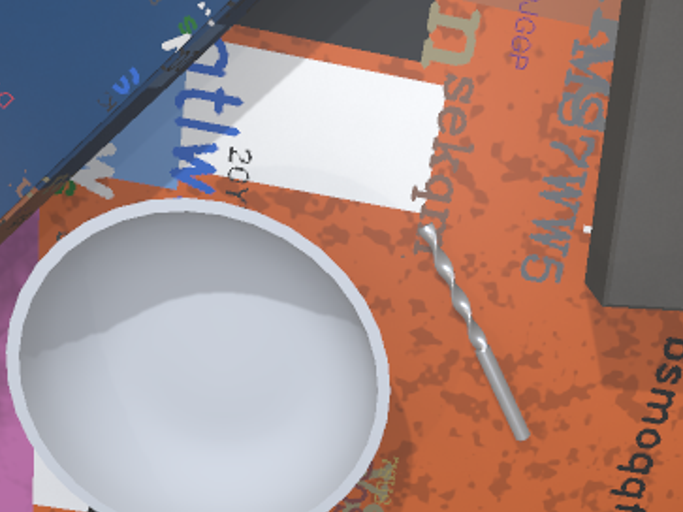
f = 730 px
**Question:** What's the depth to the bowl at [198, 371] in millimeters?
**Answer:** 201 mm

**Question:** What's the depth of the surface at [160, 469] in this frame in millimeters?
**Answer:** 204 mm

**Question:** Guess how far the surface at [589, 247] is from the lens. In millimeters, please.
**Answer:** 183 mm

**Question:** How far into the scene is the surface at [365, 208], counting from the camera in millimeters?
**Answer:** 189 mm

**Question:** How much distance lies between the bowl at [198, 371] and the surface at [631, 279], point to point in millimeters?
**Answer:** 115 mm

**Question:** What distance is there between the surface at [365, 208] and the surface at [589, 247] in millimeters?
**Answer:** 59 mm

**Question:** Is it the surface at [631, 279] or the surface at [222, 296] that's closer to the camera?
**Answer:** The surface at [631, 279]

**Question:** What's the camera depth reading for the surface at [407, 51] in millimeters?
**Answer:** 179 mm

